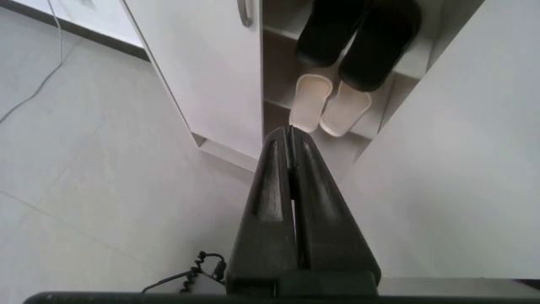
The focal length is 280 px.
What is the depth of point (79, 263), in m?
1.007
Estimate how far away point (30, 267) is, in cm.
101.9
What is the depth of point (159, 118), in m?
1.186
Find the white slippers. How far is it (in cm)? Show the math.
Location: (332, 103)
Endpoints: (328, 100), (358, 119)
Size in the image = √((358 − 328)² + (119 − 100)²) = 36 px
Actual size ≈ 9.2 cm
Distance = focal length × actual size / size in the image = 280 × 9.2 / 36 = 71.6 cm
